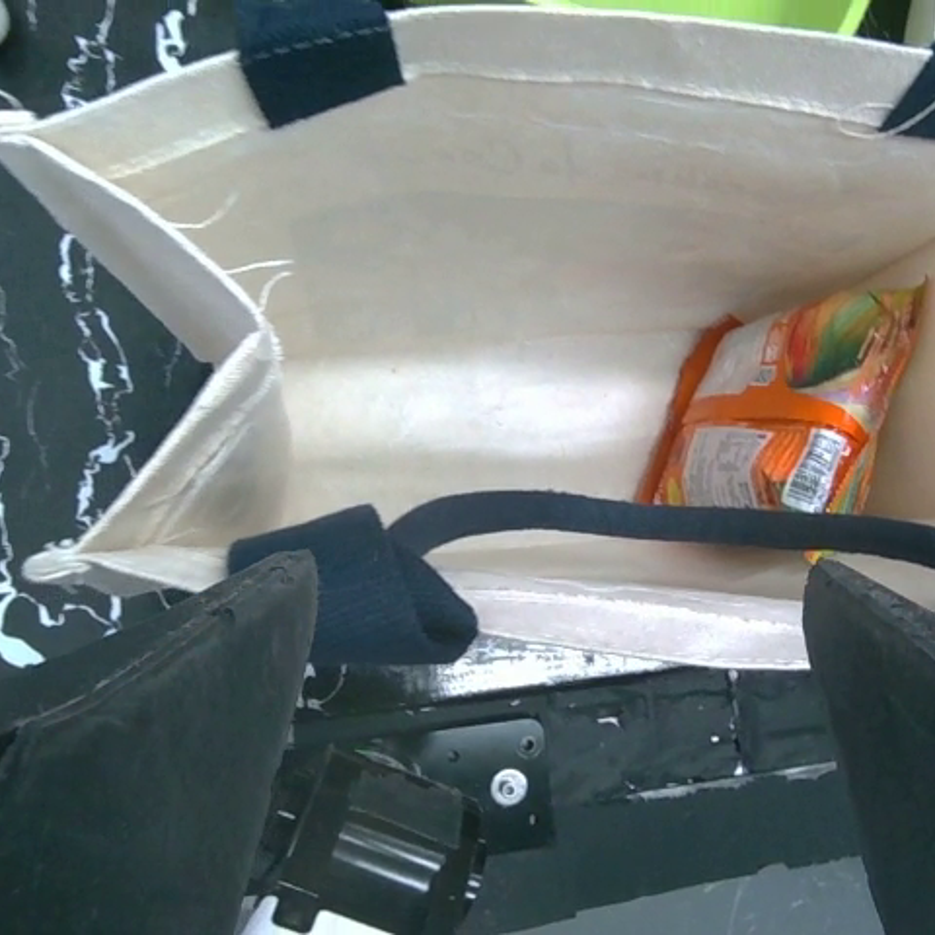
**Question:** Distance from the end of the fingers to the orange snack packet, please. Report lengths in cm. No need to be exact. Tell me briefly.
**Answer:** Something like 26 cm.

